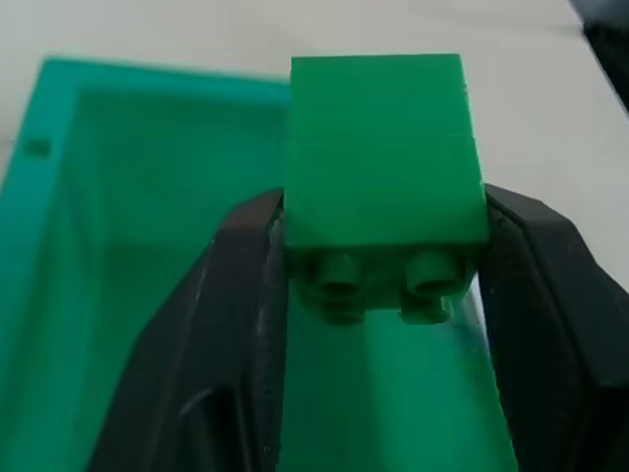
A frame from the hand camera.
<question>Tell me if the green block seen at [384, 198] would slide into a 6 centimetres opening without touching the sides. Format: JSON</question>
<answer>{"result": true}</answer>
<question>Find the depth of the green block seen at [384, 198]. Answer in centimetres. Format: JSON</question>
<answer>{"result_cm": 8.8}</answer>
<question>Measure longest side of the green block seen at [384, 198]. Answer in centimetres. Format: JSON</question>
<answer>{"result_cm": 4.5}</answer>
